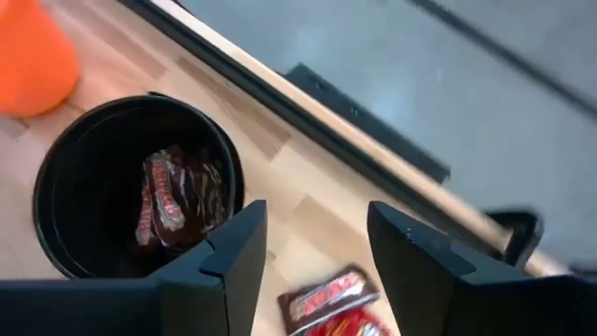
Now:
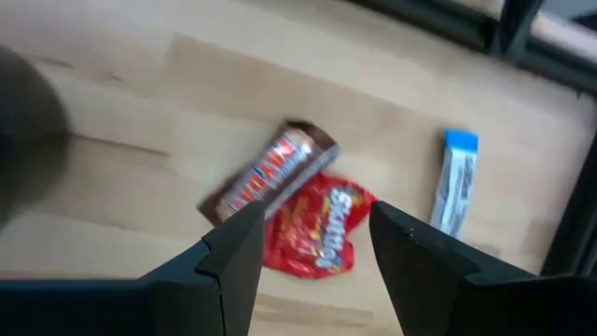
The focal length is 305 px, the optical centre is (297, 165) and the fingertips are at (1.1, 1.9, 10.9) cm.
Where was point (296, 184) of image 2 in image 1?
[344, 307]
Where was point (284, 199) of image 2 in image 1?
[335, 314]
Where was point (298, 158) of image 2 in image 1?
[352, 291]
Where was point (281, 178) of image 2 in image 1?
[336, 300]
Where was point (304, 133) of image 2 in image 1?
[360, 277]
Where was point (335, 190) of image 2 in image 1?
[369, 325]
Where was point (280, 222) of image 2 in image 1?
[325, 332]
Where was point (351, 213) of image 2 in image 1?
out of view
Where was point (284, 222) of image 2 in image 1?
[328, 333]
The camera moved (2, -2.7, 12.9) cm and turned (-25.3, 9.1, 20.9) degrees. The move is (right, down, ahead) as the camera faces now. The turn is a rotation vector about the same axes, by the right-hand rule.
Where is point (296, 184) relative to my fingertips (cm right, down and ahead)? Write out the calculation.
Same point in image 1: (344, 307)
Lens distortion: small
Corrected for the turn = (344, 307) rotated by (25.3, -9.1, -20.9) degrees = (313, 150)
Shift in y = 150 - 184 = -34 px
Pixels from centre = 150 - 165 = -15 px
Depth = (focal length * move down - pixels from centre * move ahead) / shift = (305 * (-2.7) - (-15) * 12.9) / (-34) = (-823.5 - (-193.5)) / (-34) = -630 / (-34) = 18.5 cm
Right of the camera = (x - centre x) * depth / focal length = (296 - 297) * 18.5 / 305 = -0.1 cm
Down from the camera = (y - centre y) * depth / focal length = (184 - 165) * 18.5 / 305 = 1.2 cm
Offset = (right, down, depth) - fingertips = (-0.1, 1.2, 18.5) - (1.1, 1.9, 10.9) = (-1.2, -0.7, 7.6) cm
Between the fingers? no
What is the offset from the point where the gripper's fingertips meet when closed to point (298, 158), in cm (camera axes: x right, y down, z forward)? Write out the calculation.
Same point in image 1: (352, 291)
Lens distortion: small
Corrected for the turn = (352, 291) rotated by (25.3, -9.1, -20.9) degrees = (316, 135)
Shift in y = 135 - 158 = -23 px
Pixels from centre = 135 - 165 = -30 px
Depth = (focal length * move down - pixels from centre * move ahead) / shift = (305 * (-2.7) - (-30) * 12.9) / (-23) = (-823.5 - (-387)) / (-23) = -436.5 / (-23) = 19.0 cm
Right of the camera = (x - centre x) * depth / focal length = (298 - 297) * 19.0 / 305 = 0.1 cm
Down from the camera = (y - centre y) * depth / focal length = (158 - 165) * 19.0 / 305 = -0.4 cm
Offset = (right, down, depth) - fingertips = (0.1, -0.4, 19.0) - (1.1, 1.9, 10.9) = (-1.0, -2.3, 8.1) cm
Between the fingers? no
